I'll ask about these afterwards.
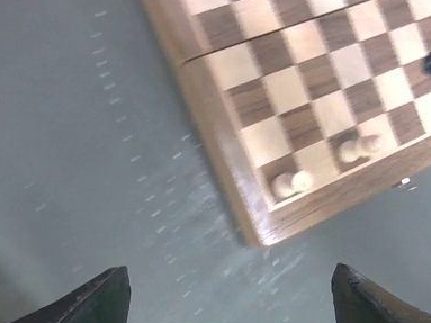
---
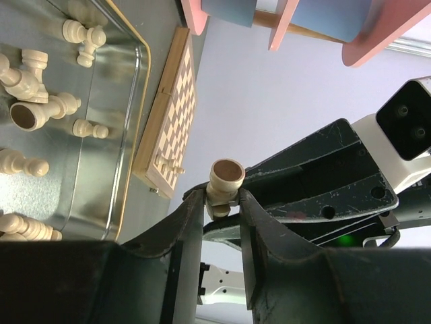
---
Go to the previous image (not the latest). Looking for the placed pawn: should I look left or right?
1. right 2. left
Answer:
1.
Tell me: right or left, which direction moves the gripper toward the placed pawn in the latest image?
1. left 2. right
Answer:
1.
